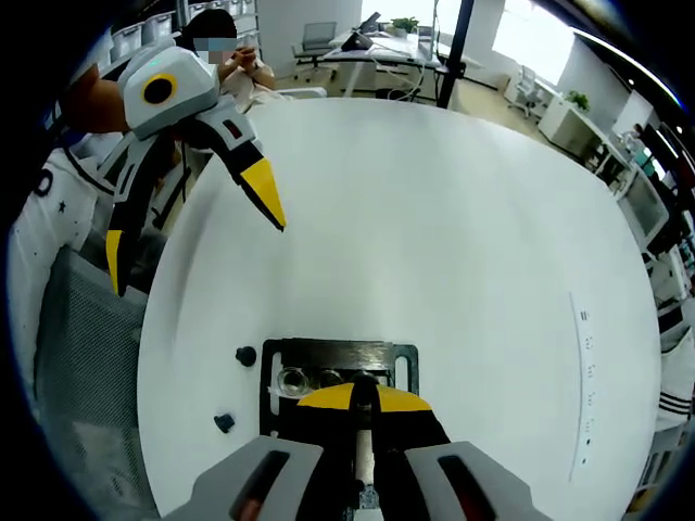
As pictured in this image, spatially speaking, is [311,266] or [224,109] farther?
[311,266]

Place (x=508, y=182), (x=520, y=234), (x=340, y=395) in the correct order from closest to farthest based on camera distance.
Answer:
(x=340, y=395) → (x=520, y=234) → (x=508, y=182)

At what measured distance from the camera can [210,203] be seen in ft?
0.874

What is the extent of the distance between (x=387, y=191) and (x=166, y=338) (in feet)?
1.059

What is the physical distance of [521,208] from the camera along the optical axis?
0.944 ft

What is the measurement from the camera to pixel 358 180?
0.286 metres

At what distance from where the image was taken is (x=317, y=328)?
0.206 meters

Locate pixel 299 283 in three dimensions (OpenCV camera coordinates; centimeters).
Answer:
(-5.8, 0.9, 22.3)

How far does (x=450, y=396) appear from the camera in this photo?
0.598 feet

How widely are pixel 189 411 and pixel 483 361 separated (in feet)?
1.005

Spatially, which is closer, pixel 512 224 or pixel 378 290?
pixel 378 290

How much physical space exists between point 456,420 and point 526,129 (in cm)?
340.3

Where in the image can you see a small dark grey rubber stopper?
(365, 391)

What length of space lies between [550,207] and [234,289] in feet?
1.656

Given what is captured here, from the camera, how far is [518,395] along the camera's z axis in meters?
0.179

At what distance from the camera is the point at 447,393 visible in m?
0.184

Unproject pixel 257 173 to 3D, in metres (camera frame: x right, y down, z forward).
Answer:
(-0.068, -0.070, 0.136)

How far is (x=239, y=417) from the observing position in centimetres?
16.5
